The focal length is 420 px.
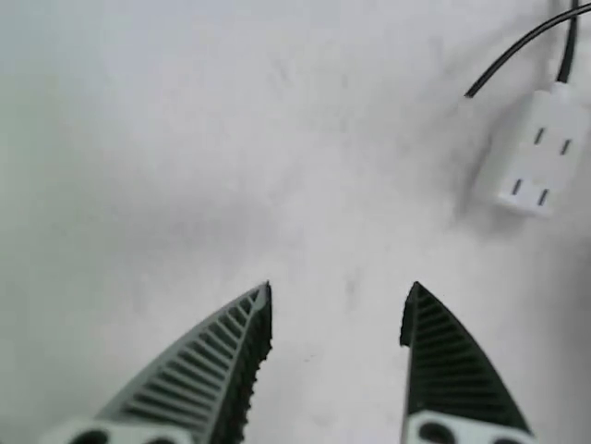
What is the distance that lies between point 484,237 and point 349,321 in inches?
2.77

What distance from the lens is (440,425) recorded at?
74mm

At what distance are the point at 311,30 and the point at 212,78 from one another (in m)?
0.047

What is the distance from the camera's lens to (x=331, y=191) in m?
0.187

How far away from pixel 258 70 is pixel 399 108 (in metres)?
0.063

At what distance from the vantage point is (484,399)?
0.272 ft

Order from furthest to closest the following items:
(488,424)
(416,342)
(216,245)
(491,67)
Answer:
(216,245) > (491,67) > (416,342) > (488,424)

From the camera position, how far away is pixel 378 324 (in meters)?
0.194

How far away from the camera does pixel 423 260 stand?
0.616 ft

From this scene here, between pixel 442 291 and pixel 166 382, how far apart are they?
14.0 centimetres

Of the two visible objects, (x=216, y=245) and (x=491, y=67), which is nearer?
(x=491, y=67)

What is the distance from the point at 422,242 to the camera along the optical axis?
187 mm

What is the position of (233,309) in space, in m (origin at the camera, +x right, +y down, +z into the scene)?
(-0.014, 0.025, 0.113)

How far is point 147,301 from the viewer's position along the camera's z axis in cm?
20.4

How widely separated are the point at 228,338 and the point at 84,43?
0.157 meters

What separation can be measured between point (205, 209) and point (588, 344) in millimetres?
184

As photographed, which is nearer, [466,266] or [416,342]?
[416,342]

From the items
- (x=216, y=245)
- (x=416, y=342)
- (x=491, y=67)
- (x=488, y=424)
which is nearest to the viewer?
(x=488, y=424)

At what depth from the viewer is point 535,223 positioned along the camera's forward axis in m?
0.181

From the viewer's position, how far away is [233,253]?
196 millimetres

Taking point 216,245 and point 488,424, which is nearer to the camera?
point 488,424

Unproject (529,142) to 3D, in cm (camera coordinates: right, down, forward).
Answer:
(10.0, -3.0, 17.3)

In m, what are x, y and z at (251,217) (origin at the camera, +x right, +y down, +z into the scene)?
(-0.016, 0.000, 0.193)
